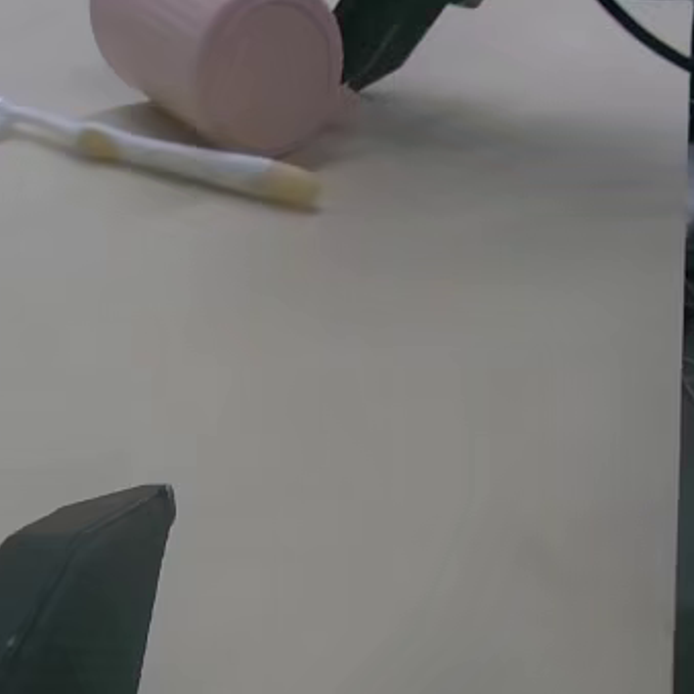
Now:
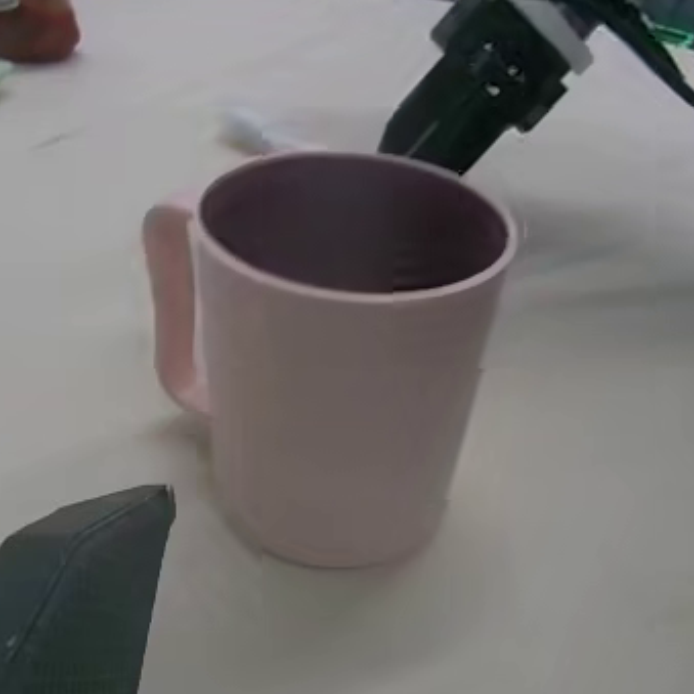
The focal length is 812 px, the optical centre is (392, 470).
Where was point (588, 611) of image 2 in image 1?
[449, 554]
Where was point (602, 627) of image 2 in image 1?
[468, 570]
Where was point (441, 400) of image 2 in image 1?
moved
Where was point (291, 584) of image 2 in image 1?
hidden
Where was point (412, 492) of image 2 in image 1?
moved
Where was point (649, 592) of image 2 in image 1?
[517, 522]
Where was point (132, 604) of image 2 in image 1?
on the gripper
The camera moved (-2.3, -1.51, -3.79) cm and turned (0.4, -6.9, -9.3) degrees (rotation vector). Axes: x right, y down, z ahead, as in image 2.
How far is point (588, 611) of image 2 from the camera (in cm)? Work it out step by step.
In image 1: (449, 554)
Lens distortion: small
Corrected for the turn = (449, 554) rotated by (-0.4, 6.9, 9.3) degrees = (533, 577)
Shift in x = 533 − 588 = -55 px
Pixels from centre = 533 − 392 = 141 px
Depth = (focal length × move right − pixels from centre × move ahead) / shift = (812 × (-2.3) − 141 × (-3.79)) / (-55) = (-1867.6 − (-534.39)) / (-55) = -1333.21 / (-55) = 24.2 cm
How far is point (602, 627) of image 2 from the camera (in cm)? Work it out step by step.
In image 1: (468, 570)
Lens distortion: small
Corrected for the turn = (468, 570) rotated by (-0.4, 6.9, 9.3) degrees = (550, 597)
Shift in x = 550 − 602 = -52 px
Pixels from centre = 550 − 392 = 158 px
Depth = (focal length × move right − pixels from centre × move ahead) / shift = (812 × (-2.3) − 158 × (-3.79)) / (-52) = (-1867.6 − (-598.82)) / (-52) = -1268.78 / (-52) = 24.4 cm
